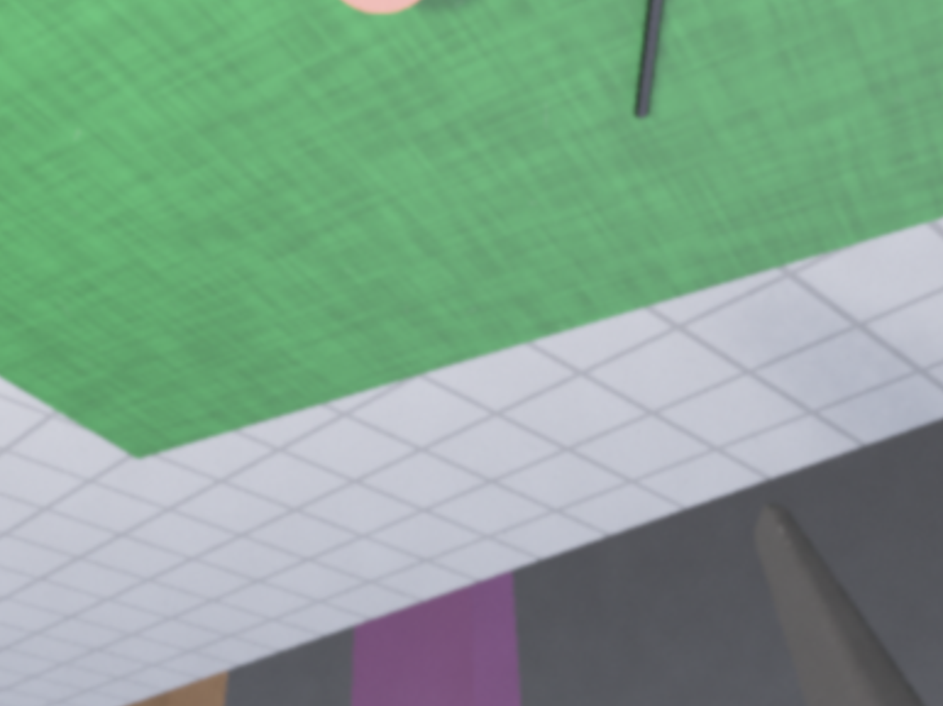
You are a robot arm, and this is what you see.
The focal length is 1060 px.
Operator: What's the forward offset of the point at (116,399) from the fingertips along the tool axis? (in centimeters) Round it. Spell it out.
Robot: twenty-eight centimetres
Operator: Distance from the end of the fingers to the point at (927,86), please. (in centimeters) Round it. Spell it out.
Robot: twenty-eight centimetres
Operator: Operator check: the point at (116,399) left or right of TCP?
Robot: left
